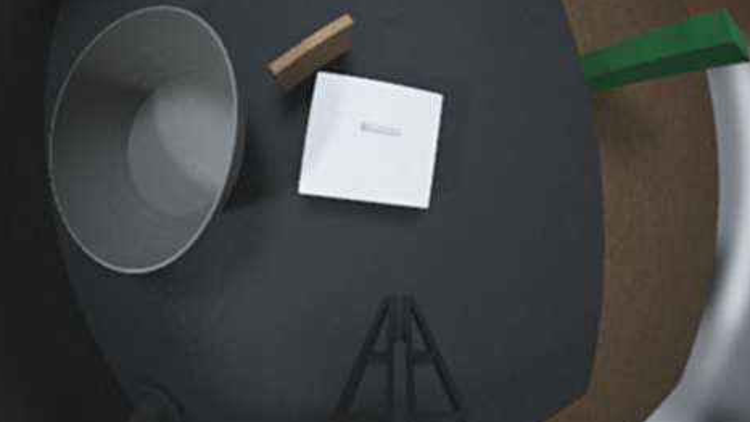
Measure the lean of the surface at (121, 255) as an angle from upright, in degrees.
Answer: 8
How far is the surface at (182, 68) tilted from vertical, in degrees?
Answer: 25
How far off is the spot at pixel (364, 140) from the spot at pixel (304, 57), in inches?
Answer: 3.9
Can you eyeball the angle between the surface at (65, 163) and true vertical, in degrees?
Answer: 8
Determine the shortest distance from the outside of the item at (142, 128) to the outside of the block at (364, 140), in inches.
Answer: 2.2
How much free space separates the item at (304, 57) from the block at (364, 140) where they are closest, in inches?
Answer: 0.6
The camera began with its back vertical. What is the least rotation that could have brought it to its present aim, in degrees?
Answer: 79
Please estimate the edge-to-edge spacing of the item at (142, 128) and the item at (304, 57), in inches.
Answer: 1.2
